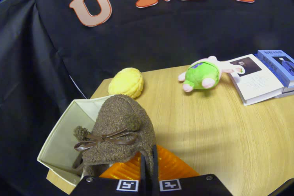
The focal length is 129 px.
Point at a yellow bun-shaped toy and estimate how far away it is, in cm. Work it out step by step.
Location: (126, 82)
Edge pixels: (111, 79), (144, 85)
Apparent size = sqrt((144 - 111)^2 + (85 - 79)^2) = 34 px
Real size: about 13.6 cm
Depth = focal length * real size / apparent size = 129 * 13.6 / 34 = 51.6 cm
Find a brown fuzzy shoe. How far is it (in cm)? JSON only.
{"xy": [118, 130], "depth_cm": 12.9}
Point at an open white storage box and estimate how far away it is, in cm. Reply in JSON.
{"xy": [62, 138], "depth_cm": 28.4}
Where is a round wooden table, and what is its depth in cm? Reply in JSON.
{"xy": [240, 142], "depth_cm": 25.8}
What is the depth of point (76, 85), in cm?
91.5
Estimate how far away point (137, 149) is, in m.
0.117
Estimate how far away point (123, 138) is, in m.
0.124
